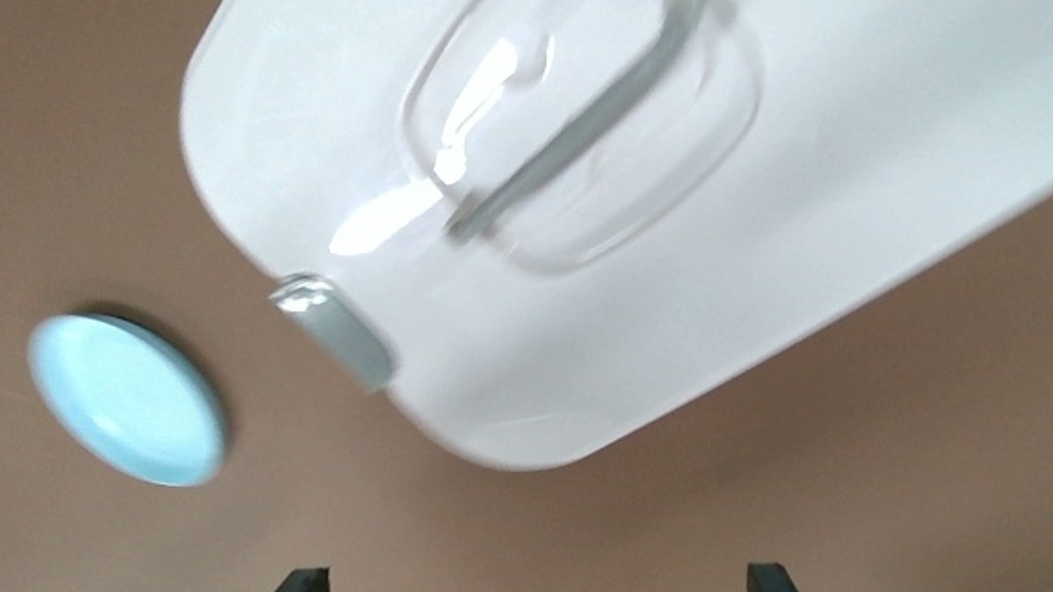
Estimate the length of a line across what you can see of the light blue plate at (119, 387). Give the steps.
Real span ≈ 21.5 cm
Opposite edges: (33, 333), (221, 458)
Apparent span = √((221 - 33)² + (458 - 333)²) = 226 px
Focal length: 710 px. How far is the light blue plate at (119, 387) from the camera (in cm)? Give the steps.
Depth = focal length × real span / apparent span = 710 × 21.5 / 226 = 67.5 cm
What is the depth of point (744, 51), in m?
0.232
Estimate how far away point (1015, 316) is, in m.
0.393
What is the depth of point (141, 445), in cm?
69.1
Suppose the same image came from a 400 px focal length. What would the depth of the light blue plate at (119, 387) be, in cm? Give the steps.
Depth = focal length × real span / apparent span = 400 × 21.5 / 226 = 38.1 cm
